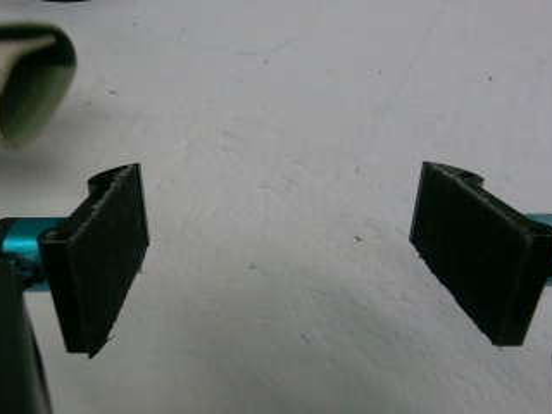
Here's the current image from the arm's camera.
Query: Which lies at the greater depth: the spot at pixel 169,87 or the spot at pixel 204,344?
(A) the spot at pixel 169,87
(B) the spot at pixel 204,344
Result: (A)
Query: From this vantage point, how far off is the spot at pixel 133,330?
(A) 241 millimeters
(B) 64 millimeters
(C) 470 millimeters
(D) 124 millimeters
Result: (D)
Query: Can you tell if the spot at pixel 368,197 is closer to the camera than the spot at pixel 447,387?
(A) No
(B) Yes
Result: (A)
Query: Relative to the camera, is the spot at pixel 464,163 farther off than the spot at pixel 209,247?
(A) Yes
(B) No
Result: (A)
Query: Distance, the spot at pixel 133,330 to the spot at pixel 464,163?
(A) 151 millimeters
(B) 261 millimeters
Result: (A)
